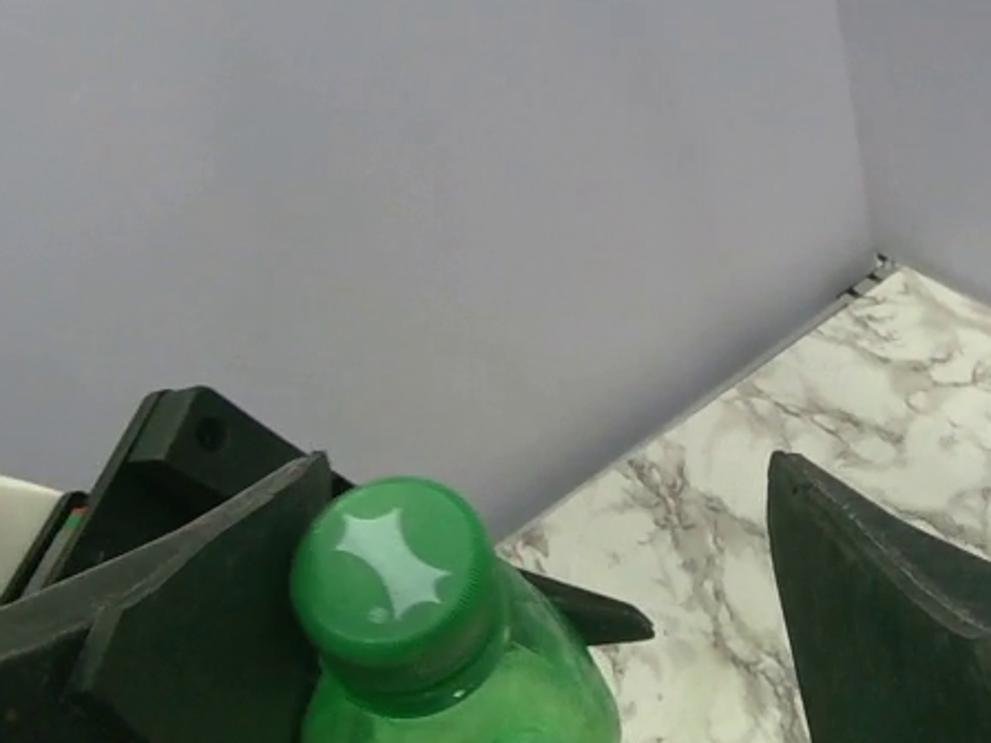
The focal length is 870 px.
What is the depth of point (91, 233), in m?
0.55
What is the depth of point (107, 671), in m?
0.08
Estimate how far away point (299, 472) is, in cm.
13.6
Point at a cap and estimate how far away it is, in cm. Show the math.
Pixel: (394, 587)
Endpoints: (350, 491), (444, 679)
Span in pixels = √((444 − 350)² + (679 − 491)²) = 210 px
Actual span ≈ 3.0 cm
Distance from the camera = focal length × actual span ÷ span in pixels = 870 × 3.0 ÷ 210 = 12.4 cm
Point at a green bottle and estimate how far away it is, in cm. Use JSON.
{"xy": [459, 733], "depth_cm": 14.6}
